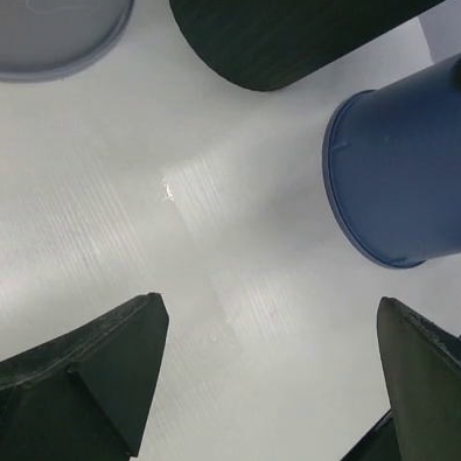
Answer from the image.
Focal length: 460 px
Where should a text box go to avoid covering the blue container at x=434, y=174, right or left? left
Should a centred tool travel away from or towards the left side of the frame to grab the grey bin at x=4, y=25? towards
